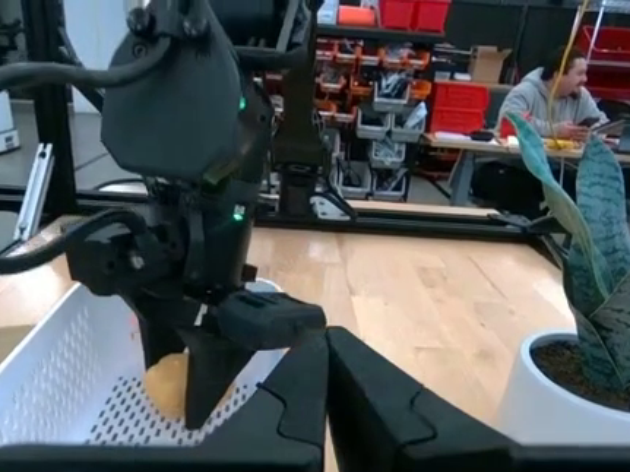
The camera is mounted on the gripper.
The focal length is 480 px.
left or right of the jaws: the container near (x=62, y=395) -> left
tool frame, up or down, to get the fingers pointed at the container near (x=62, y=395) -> down
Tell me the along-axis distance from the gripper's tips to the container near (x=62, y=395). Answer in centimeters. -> 15.8
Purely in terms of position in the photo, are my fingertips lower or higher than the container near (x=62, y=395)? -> higher
